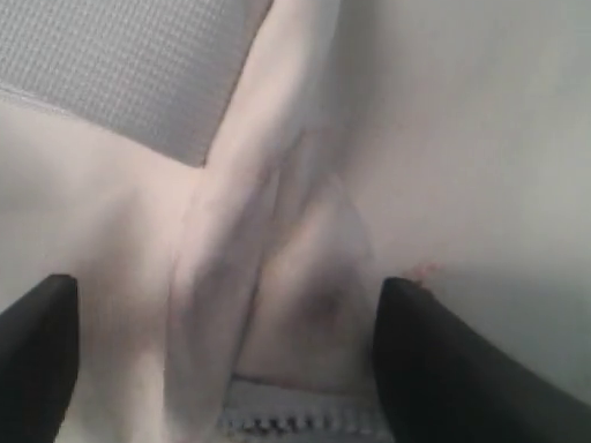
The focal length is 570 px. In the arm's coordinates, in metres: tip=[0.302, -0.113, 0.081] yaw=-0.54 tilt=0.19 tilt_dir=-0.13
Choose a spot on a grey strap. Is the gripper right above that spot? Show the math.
Grey strap: at (51, 35)
Where the gripper would land: (231, 311)
Gap right in the image ≈ -0.033 m
Gap up in the image ≈ 0.056 m
Image right, in the arm's axes = (cos(yaw), sin(yaw)) = (cos(-0.54), sin(-0.54)) = (0.858, -0.514)
Image up, in the arm's axes = (-sin(yaw), cos(yaw)) = (0.514, 0.858)
Move = gap right × image right + gap up × image up = -0.033 × (0.858, -0.514) + 0.056 × (0.514, 0.858) = (0.000, 0.065) m
Goal = tip + move = (0.302, -0.113) + (0.000, 0.065) = (0.302, -0.048) m
Distance to move = √(0.000² + 0.065²) = 0.065 m
Lined up (within 0.02 m)? 0.065 ≥ 0.02, so no
